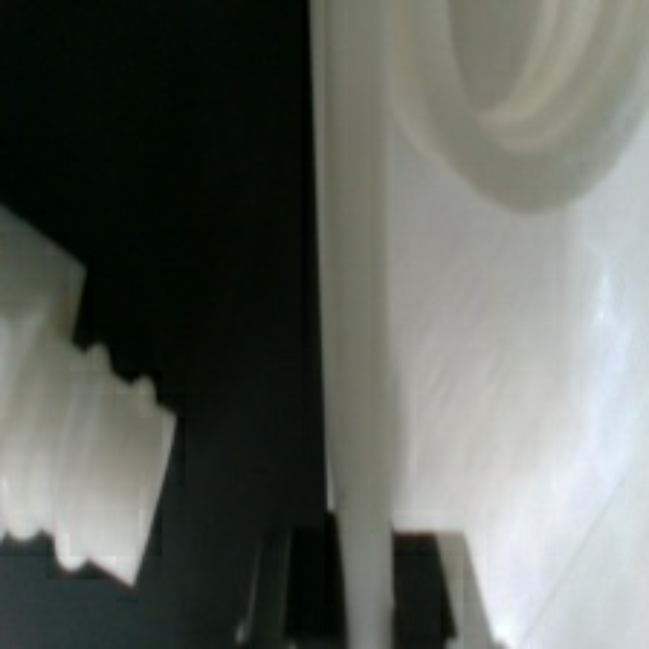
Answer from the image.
What's the distance from my viewpoint to the spot at (525, 357) in centimetres? Use a full sentence.
In this image, the depth of the spot at (525, 357) is roughly 9.2 cm.
What distance is the spot at (44, 525) from the camera at in centimetres? Use a full sentence.
The spot at (44, 525) sits 8.4 cm from the camera.
What distance is the spot at (186, 149) from the camera at in centimetres? Use a full sentence.
Measured from the camera, the spot at (186, 149) is 9.8 cm away.
Between the spot at (105, 189) and the spot at (42, 218), what's the distance in centimetres? Use a full sentence.
A string stretched from the spot at (105, 189) to the spot at (42, 218) would measure 1.4 cm.
Distance of the spot at (42, 218) from the lens in centimetres? Use a full sentence.
The spot at (42, 218) is at a depth of 9.7 cm.
Checking: how far is the spot at (105, 189) from my camera right now in centimetres? Use a full sentence.
In this image, the depth of the spot at (105, 189) is roughly 9.8 cm.
